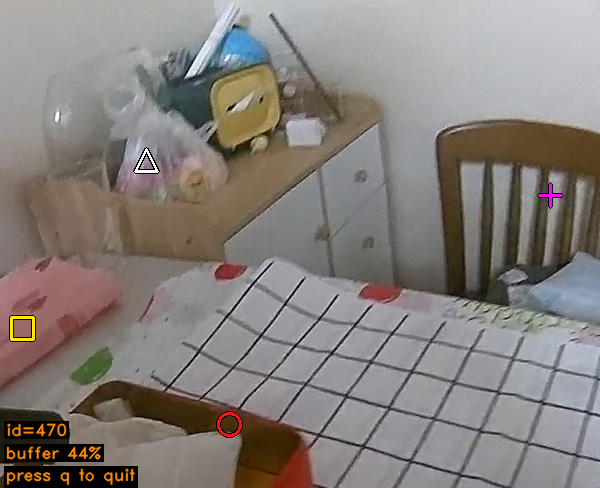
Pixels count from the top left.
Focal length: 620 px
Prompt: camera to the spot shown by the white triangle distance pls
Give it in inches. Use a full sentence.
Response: The distance between the lens and the spot shown by the white triangle is 33.4in.

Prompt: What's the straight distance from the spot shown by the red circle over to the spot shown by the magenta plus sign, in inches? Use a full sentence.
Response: The distance separating the spot shown by the red circle and the spot shown by the magenta plus sign is roughly 35.5in.

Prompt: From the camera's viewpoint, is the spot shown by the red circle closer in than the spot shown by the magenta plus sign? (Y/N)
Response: Y.

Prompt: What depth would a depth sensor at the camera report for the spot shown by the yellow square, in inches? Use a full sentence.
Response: The picture puts the spot shown by the yellow square at a depth of 25.5in.

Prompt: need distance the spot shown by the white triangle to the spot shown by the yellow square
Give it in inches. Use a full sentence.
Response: The 3D distance between the spot shown by the white triangle and the spot shown by the yellow square comes to 12.1in.

